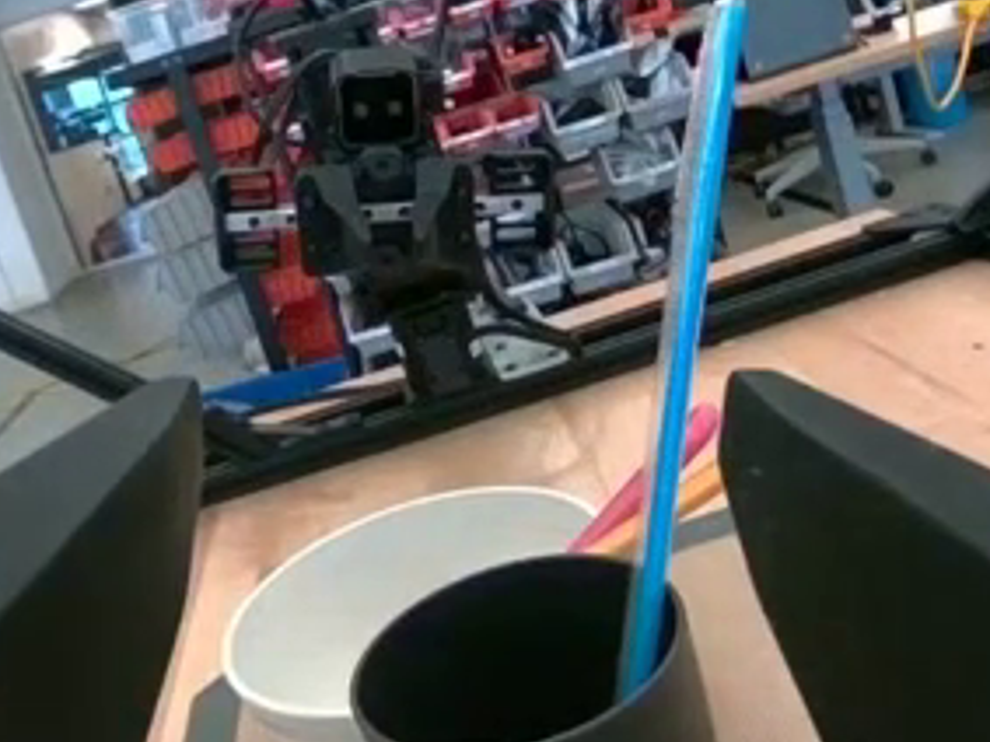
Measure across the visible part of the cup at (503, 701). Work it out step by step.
True size ~ 8.0 cm
Endpoints: (355, 701), (704, 701)
Apparent size = 704 - 355 = 349 px
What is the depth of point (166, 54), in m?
2.797
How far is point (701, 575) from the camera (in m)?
0.498
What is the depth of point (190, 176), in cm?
292.3
